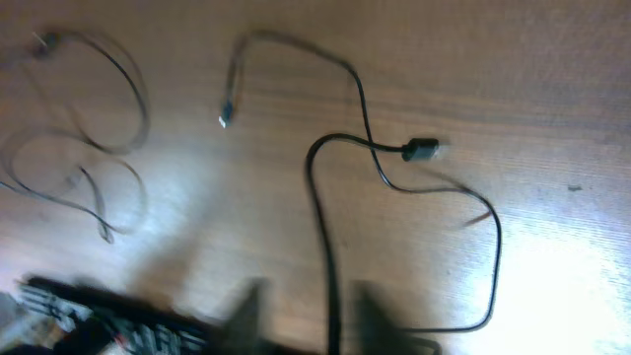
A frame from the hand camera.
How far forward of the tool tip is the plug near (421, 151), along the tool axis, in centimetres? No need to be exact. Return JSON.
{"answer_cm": 21}
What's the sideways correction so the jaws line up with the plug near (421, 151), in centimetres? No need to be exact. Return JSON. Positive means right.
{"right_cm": 10}
